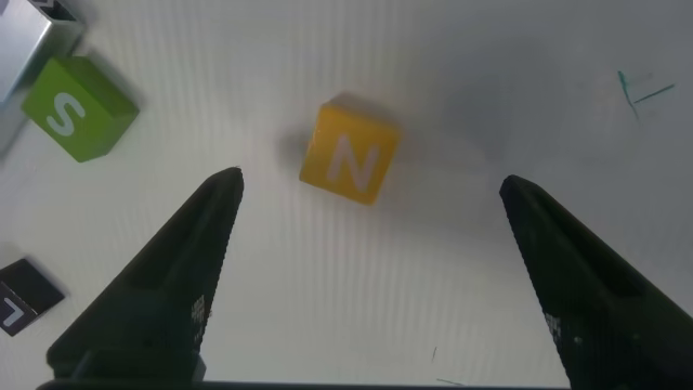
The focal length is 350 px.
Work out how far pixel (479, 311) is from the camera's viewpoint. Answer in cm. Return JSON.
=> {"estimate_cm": 15.6}
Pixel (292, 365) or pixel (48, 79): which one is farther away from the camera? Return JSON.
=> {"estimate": "pixel (292, 365)"}
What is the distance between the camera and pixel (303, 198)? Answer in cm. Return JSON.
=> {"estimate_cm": 15.0}
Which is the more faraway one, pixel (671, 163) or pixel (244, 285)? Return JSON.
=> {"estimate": "pixel (244, 285)"}
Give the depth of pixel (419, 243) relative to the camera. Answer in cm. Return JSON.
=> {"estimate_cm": 14.9}
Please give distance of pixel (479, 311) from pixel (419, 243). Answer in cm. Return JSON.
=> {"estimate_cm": 4.3}
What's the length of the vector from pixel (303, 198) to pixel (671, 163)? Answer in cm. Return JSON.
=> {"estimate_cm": 13.7}
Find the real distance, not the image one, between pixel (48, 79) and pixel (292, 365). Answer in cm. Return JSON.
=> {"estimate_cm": 16.5}
